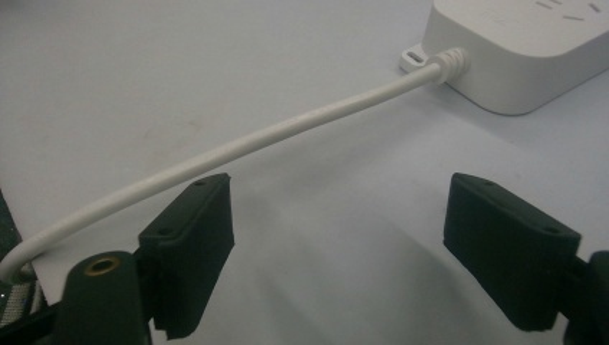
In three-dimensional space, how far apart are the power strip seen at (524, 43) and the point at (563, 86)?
36 millimetres
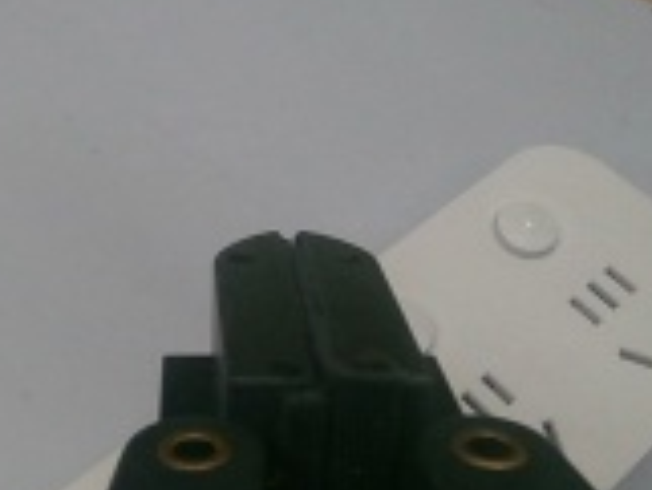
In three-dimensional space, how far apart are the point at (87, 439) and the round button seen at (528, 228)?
111 millimetres
